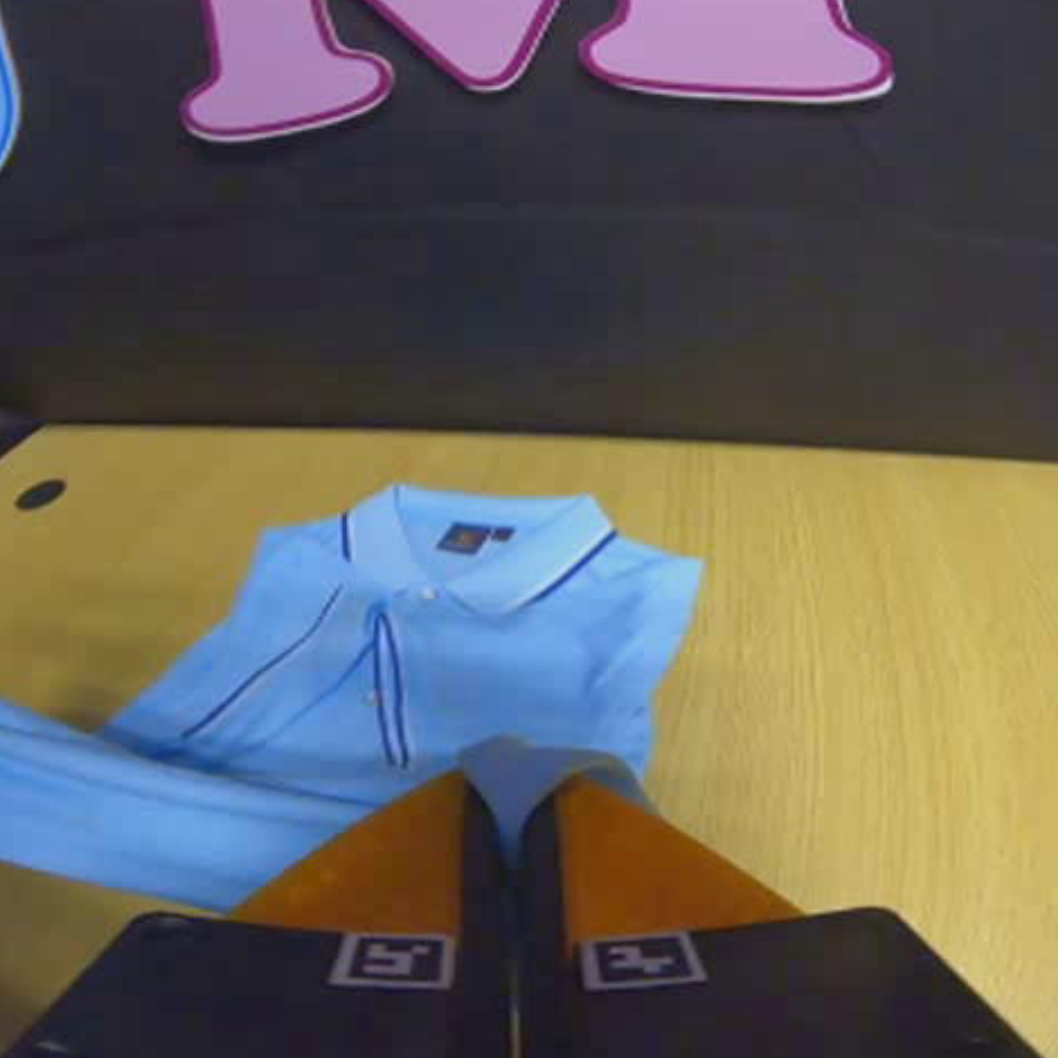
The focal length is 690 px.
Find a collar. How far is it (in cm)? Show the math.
Pixel: (534, 559)
Edges: (344, 543), (589, 558)
Size in the image = √((589 − 344)² + (558 − 543)²) = 245 px
Actual size ≈ 16.9 cm
Distance = focal length × actual size / size in the image = 690 × 16.9 / 245 = 47.6 cm
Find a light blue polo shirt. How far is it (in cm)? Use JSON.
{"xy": [444, 622], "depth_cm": 40.1}
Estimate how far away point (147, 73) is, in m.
0.275
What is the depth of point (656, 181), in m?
0.323
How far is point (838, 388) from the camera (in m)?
0.433
